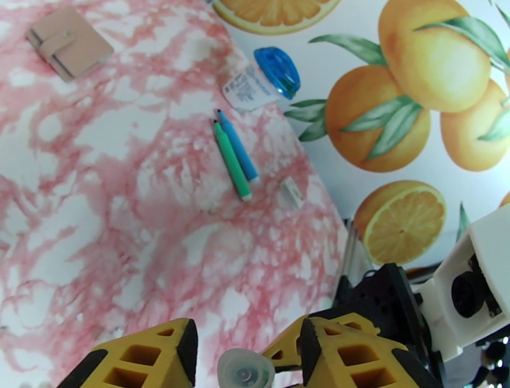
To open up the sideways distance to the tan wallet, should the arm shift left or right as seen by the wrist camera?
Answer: Right.
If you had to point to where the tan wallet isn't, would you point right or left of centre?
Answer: Right.
